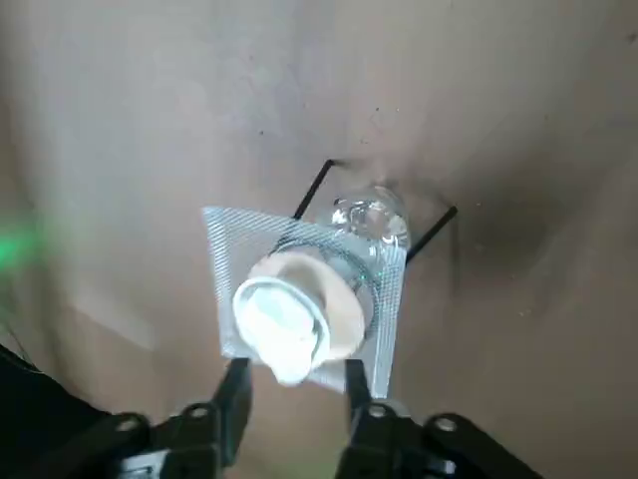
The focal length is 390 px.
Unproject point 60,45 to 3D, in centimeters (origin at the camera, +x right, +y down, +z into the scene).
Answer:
(-26.9, -20.3, 39.7)

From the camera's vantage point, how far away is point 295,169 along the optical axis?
348 mm

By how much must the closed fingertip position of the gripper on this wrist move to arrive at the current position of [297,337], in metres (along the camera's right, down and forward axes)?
(-0.004, 0.000, 0.065)

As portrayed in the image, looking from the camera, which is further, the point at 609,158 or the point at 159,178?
the point at 159,178

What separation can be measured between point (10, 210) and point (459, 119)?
2.173 feet

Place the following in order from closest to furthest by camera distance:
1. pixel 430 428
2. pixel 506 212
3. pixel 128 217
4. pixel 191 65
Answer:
pixel 430 428 → pixel 506 212 → pixel 191 65 → pixel 128 217

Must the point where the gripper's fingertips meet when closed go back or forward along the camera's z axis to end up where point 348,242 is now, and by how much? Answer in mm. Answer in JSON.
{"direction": "forward", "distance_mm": 53}

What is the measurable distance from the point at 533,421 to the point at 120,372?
2.183 ft

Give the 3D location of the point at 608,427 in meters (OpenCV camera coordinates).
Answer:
(0.253, 0.163, 0.336)

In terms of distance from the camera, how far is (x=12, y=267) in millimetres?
686

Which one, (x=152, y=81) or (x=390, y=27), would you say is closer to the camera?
(x=390, y=27)

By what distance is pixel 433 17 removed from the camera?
0.824 feet

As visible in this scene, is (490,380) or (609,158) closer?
(609,158)

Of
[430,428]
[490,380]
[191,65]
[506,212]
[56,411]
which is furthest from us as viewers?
[56,411]

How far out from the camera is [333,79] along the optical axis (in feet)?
0.972

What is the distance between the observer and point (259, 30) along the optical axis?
302 millimetres

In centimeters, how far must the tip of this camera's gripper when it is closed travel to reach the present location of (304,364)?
7.1

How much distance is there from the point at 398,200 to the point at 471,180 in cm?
5.8

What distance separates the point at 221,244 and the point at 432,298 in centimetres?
20.2

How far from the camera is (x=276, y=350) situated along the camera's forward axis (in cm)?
22.5

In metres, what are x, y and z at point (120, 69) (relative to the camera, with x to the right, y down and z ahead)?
(-0.198, -0.170, 0.379)

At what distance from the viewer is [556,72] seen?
0.237m

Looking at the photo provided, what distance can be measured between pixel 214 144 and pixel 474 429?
0.339 metres

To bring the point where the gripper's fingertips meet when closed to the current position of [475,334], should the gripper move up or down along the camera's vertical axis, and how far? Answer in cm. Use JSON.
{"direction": "down", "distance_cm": 3.1}

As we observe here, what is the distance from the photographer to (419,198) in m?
0.312

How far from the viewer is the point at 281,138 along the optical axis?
33.9cm

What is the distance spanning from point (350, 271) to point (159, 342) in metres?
0.476
